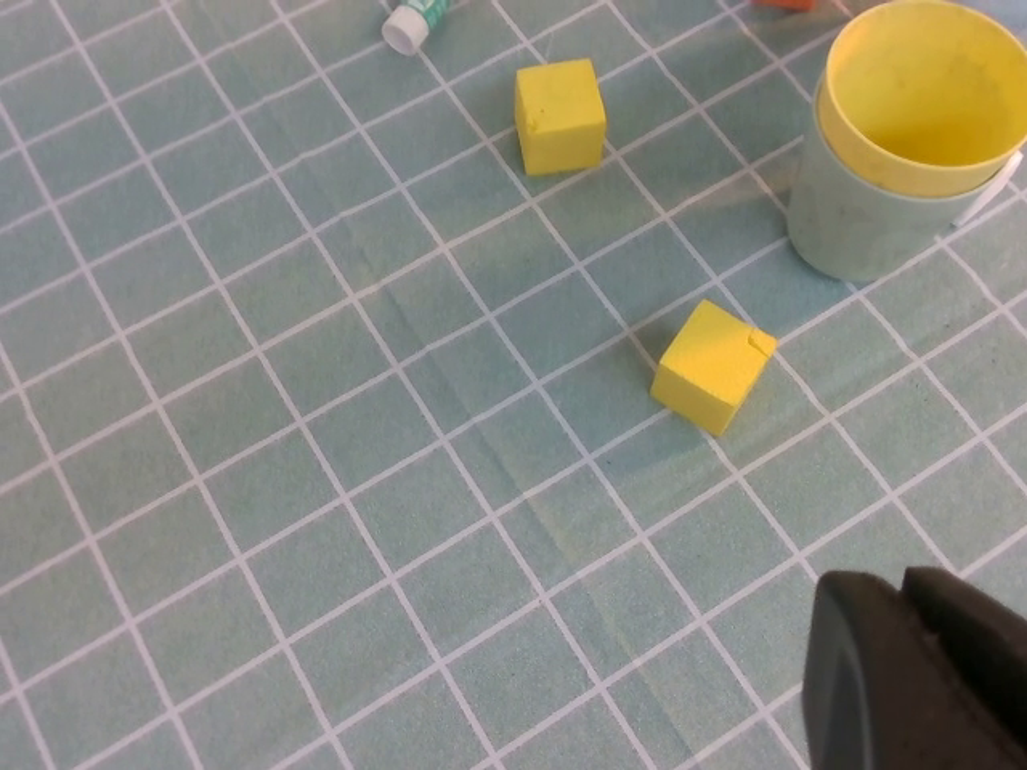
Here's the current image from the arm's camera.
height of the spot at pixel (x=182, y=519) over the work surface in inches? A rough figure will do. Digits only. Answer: 0
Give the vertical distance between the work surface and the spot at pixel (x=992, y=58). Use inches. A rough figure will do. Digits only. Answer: 3
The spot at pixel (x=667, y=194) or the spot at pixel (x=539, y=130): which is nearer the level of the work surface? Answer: spot at pixel (x=667, y=194)
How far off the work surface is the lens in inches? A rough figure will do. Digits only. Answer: 15
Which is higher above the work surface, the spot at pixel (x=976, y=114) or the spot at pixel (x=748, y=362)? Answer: spot at pixel (x=976, y=114)
